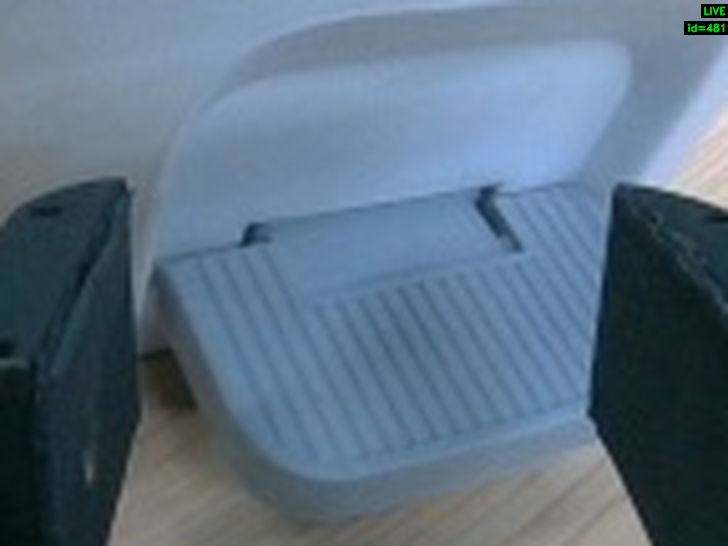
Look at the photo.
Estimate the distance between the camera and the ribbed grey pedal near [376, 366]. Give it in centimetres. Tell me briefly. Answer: Close to 13.9 centimeters.
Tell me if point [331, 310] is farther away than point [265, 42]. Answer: Yes
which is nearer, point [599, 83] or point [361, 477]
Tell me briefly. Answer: Point [361, 477], I think.
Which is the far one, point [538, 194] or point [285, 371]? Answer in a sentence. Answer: That would be point [538, 194].
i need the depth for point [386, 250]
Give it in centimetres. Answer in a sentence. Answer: I'd say 15.2 centimeters.
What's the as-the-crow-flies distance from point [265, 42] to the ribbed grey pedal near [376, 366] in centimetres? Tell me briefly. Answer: Close to 4.7 centimeters.
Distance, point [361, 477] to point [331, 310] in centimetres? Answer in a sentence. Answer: They're about 2.4 centimeters apart.
